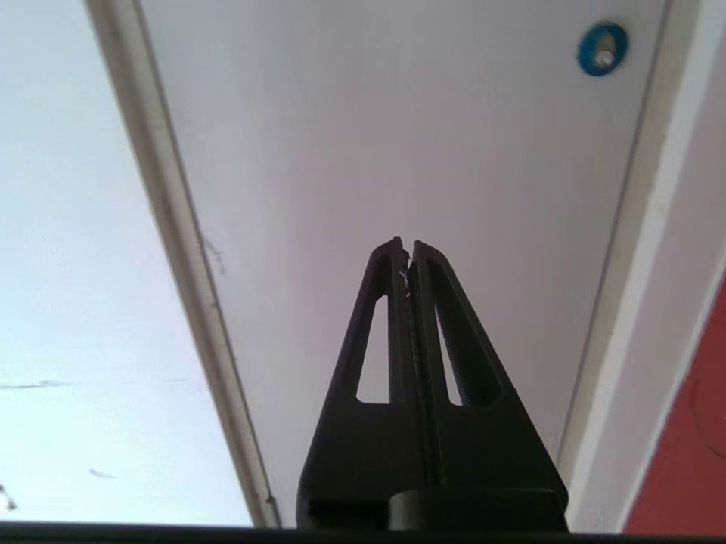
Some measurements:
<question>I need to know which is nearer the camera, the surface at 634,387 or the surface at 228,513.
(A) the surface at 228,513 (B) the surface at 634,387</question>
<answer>B</answer>
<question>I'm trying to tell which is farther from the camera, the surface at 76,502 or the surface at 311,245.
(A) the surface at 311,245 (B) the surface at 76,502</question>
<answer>B</answer>
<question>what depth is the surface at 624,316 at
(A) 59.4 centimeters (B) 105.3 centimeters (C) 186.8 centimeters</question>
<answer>A</answer>
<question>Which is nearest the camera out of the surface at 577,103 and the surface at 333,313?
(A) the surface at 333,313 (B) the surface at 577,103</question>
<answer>B</answer>
